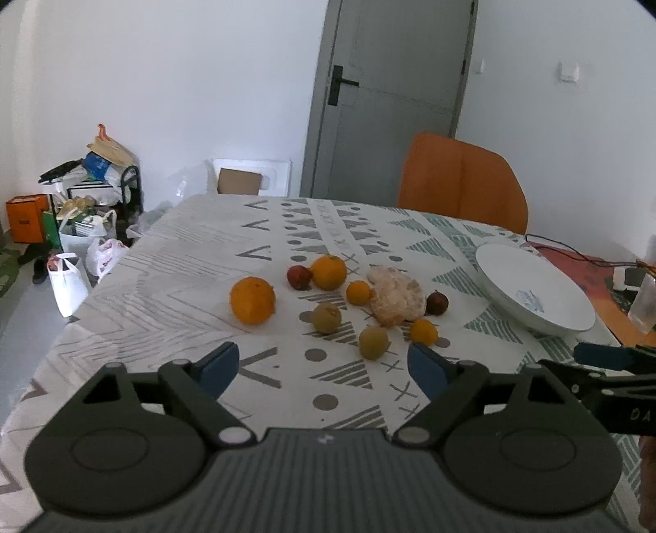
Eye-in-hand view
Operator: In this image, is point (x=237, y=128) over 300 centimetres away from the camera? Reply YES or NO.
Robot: NO
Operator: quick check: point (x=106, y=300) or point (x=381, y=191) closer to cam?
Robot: Point (x=106, y=300)
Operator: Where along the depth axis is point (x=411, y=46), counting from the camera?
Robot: Around 134 centimetres
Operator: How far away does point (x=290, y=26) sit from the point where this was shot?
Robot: Around 124 centimetres
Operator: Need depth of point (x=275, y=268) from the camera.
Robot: Around 34 centimetres
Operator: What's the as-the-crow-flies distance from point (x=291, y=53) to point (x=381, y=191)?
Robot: Around 99 centimetres
